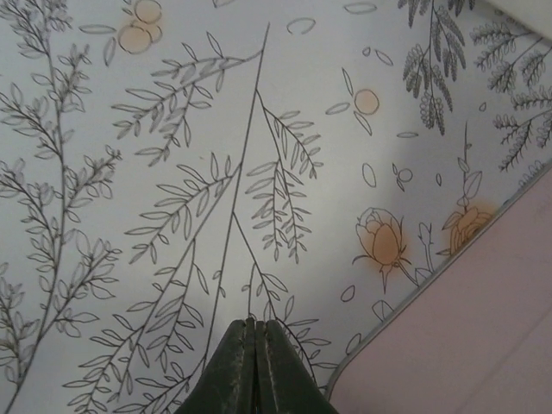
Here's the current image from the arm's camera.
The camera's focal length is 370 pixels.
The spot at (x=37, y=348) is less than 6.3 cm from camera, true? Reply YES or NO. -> NO
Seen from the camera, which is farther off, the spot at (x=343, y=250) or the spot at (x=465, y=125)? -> the spot at (x=465, y=125)
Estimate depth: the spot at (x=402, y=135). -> 13.3 cm
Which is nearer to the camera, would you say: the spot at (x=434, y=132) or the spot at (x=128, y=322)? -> the spot at (x=128, y=322)
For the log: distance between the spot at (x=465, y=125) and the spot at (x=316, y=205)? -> 6.8 cm
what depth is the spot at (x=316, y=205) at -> 12.0 cm
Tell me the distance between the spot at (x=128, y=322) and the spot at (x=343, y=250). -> 6.8 cm
